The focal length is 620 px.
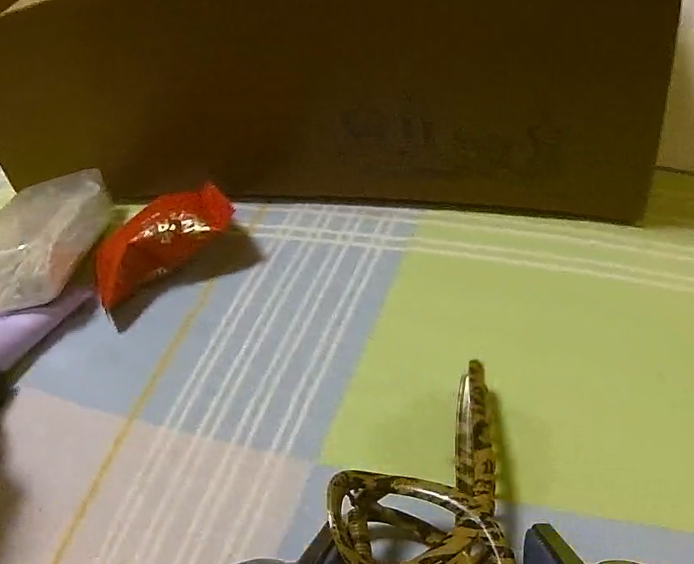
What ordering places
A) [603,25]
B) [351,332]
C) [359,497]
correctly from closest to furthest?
[359,497], [603,25], [351,332]

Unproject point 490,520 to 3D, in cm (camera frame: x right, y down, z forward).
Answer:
(3.2, 5.3, 13.2)

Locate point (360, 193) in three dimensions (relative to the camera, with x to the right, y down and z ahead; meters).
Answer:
(0.006, -0.038, 0.272)

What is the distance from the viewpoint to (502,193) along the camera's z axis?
0.25 m

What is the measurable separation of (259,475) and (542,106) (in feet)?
0.53

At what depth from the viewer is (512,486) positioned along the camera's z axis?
0.564ft

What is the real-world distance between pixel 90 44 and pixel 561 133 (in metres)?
0.20

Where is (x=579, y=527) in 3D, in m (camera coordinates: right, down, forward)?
(0.065, 0.068, 0.159)

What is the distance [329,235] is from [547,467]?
0.449ft

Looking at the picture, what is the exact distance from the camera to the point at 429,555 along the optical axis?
0.423 ft

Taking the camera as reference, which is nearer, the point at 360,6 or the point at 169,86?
the point at 360,6

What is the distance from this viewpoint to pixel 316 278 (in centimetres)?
25.0

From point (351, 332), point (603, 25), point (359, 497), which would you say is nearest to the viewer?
point (359, 497)

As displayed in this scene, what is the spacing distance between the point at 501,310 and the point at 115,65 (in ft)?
0.63

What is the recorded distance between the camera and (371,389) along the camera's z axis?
0.681 ft

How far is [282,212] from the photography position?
28.5cm

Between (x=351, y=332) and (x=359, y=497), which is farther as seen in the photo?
(x=351, y=332)

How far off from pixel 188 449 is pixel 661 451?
0.505 ft

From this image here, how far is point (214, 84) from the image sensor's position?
248 mm

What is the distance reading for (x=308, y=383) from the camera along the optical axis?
0.704 ft

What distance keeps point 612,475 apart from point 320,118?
0.17 meters

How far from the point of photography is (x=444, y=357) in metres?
0.21

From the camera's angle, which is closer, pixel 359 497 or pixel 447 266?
pixel 359 497
